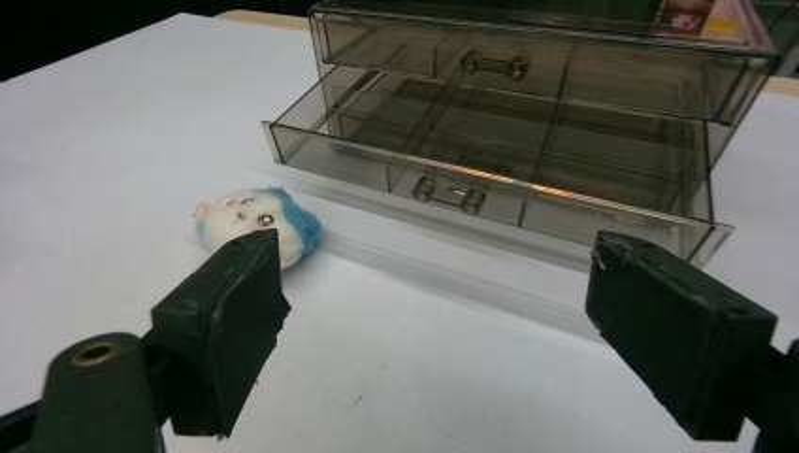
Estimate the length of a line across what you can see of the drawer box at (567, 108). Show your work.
Actual size ≈ 23.3 cm
Edges: (320, 66), (730, 136)
Size in the image = √((730 − 320)² + (136 − 66)²) = 416 px
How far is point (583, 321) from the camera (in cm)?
20.1
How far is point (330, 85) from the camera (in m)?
0.27
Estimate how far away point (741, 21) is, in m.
0.20
